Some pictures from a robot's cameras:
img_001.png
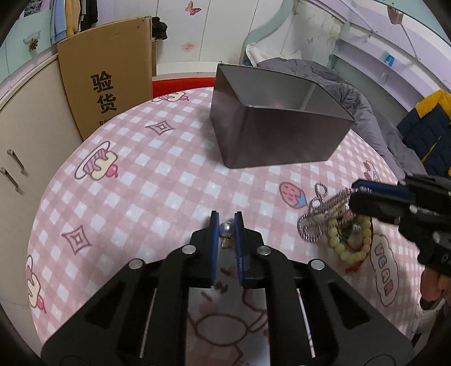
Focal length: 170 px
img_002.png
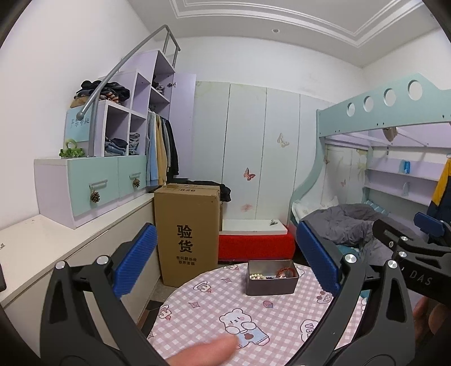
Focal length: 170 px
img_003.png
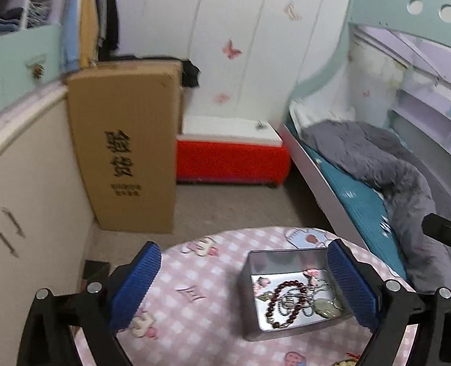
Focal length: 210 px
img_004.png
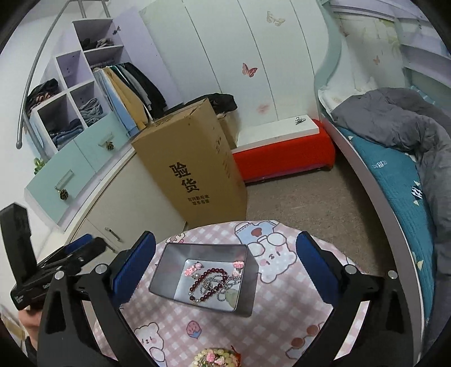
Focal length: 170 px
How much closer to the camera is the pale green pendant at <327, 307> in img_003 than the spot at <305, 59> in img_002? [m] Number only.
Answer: 1.439
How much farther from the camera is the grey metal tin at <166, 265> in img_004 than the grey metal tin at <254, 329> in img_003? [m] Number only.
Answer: 0.090
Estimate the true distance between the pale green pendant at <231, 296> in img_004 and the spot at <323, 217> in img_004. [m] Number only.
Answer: 1.001
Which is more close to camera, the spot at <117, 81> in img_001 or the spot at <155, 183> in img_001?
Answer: spot at <155, 183> in img_001
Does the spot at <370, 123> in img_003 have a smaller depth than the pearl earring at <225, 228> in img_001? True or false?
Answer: false
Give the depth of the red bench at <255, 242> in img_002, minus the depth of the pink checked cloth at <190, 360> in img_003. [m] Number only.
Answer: 1.344
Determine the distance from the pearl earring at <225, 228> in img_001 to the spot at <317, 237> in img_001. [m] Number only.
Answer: 0.084
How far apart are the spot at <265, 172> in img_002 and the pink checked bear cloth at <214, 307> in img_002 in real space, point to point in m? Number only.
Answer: 1.560
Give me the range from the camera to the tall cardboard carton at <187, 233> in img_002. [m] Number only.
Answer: 1.130
